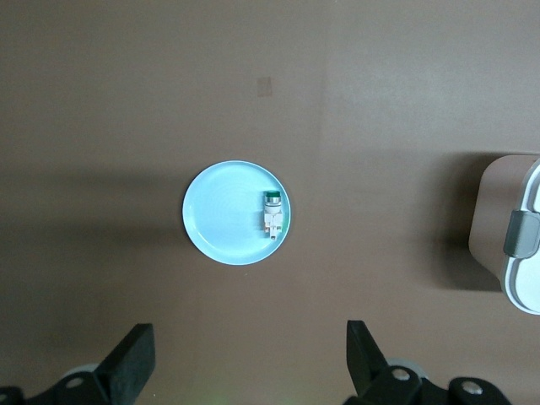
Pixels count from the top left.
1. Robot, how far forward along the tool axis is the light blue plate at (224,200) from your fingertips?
Roughly 41.1 cm.
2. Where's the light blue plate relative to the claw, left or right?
Left.
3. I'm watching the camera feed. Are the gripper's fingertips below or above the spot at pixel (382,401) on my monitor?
Above.
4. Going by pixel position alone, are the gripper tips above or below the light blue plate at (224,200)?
Below.
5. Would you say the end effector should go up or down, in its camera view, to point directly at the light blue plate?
Up.
